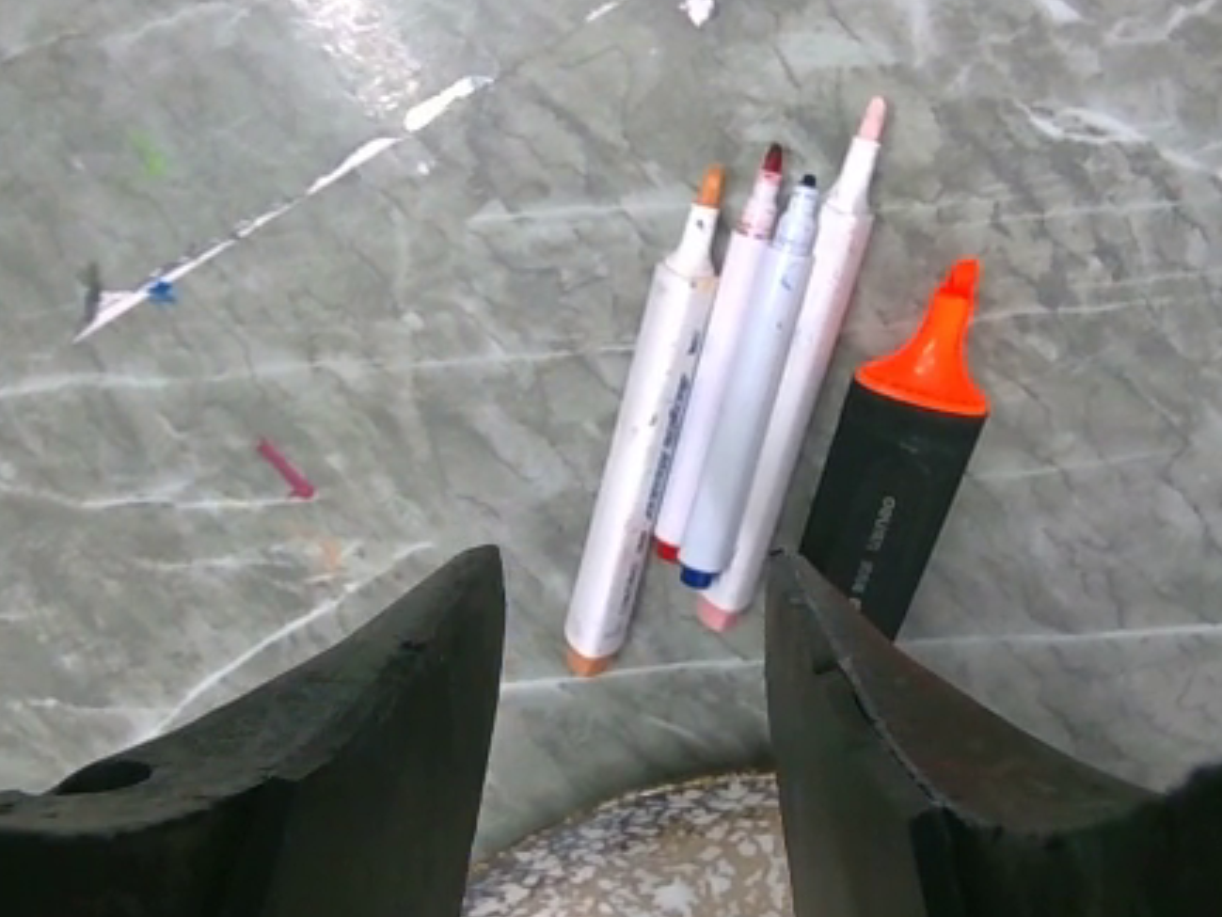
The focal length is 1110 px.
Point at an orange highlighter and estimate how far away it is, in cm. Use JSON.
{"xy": [912, 416], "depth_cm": 21.3}
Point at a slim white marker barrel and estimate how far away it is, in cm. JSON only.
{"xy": [661, 373], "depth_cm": 21.9}
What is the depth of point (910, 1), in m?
0.203
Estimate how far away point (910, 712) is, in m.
0.090
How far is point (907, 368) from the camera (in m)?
0.214
